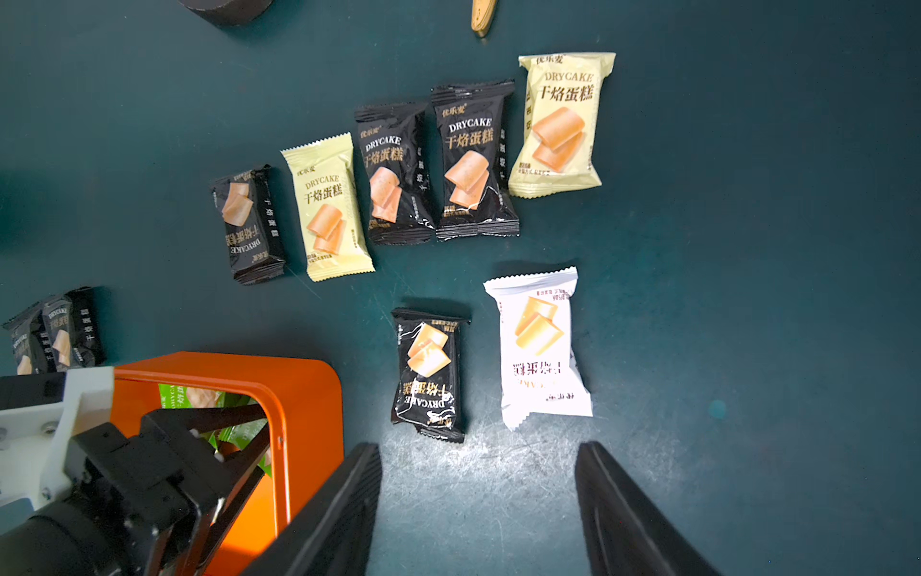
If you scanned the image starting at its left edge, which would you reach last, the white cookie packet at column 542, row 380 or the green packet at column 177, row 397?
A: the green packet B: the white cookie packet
B

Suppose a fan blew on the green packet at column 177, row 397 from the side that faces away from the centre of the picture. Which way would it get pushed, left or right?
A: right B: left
A

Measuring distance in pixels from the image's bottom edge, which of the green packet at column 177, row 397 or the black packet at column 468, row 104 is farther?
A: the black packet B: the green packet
A

